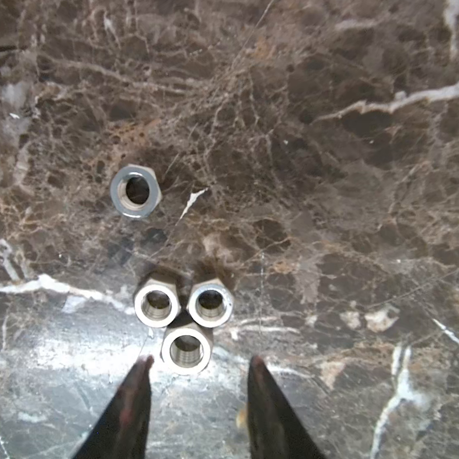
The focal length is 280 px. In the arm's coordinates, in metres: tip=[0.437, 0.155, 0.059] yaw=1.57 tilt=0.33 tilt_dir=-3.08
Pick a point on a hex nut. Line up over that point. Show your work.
Hex nut: pixel (156, 300)
Going straight down, the gripper lands at: (200, 323)
Error right in the picture ≈ -0.022 m
Error up in the picture ≈ 0.006 m
Picture right, in the arm's axes = (cos(yaw), sin(yaw)) = (cos(1.57), sin(1.57)) = (0.001, 1.000)
Picture up, in the arm's axes = (-sin(yaw), cos(yaw)) = (-1.000, 0.001)
Move = error right × picture right + error up × picture up = -0.022 × (0.001, 1.000) + 0.006 × (-1.000, 0.001) = (-0.006, -0.022) m
Goal = tip + move = (0.437, 0.155) + (-0.006, -0.022) = (0.431, 0.133) m
Length of the move = √((-0.006)² + (-0.022)²) = 0.023 m
Lined up before moving (within 0.02 m)? 0.023 ≥ 0.02, so no
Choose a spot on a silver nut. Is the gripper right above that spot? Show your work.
Silver nut: pixel (134, 182)
Going straight down, the gripper lands at: (200, 323)
Error right in the picture ≈ -0.032 m
Error up in the picture ≈ 0.061 m
Picture right, in the arm's axes = (cos(yaw), sin(yaw)) = (cos(1.57), sin(1.57)) = (0.001, 1.000)
Picture up, in the arm's axes = (-sin(yaw), cos(yaw)) = (-1.000, 0.001)
Move = error right × picture right + error up × picture up = -0.032 × (0.001, 1.000) + 0.061 × (-1.000, 0.001) = (-0.061, -0.032) m
Goal = tip + move = (0.437, 0.155) + (-0.061, -0.032) = (0.376, 0.123) m
Length of the move = √((-0.061)² + (-0.032)²) = 0.069 m
Lined up (within 0.02 m)? 0.069 ≥ 0.02, so no
